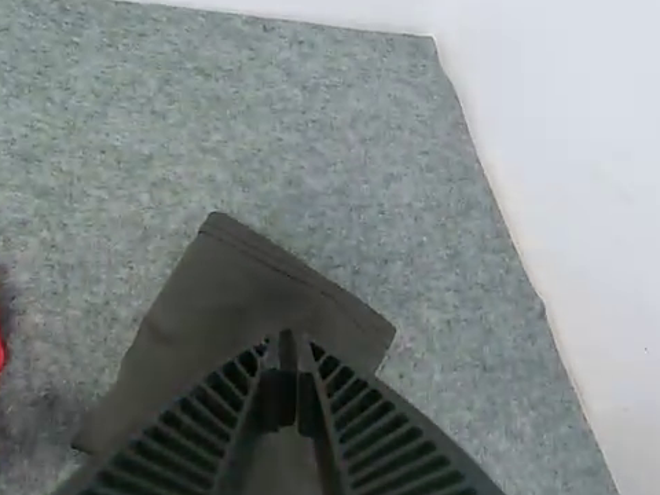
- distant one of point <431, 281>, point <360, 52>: Point <360, 52>.
